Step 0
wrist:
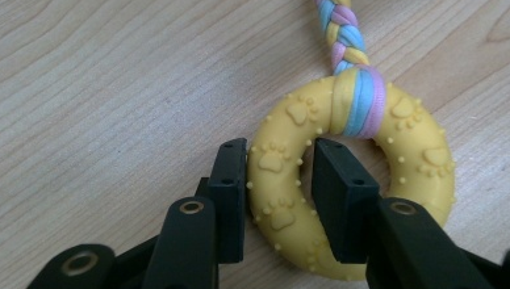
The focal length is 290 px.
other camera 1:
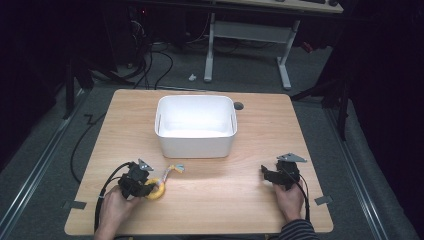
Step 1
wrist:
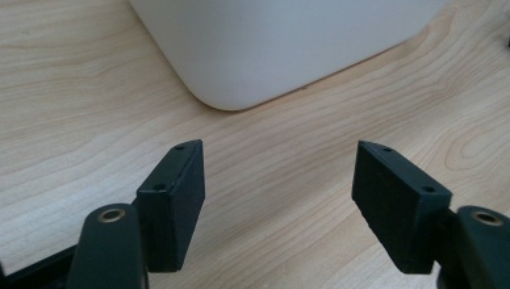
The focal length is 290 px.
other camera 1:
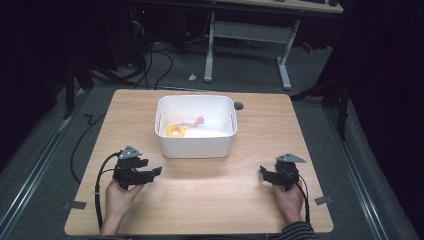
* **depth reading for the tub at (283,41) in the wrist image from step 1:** 148 millimetres
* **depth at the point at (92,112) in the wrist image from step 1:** 181 millimetres
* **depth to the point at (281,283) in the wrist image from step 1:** 154 millimetres
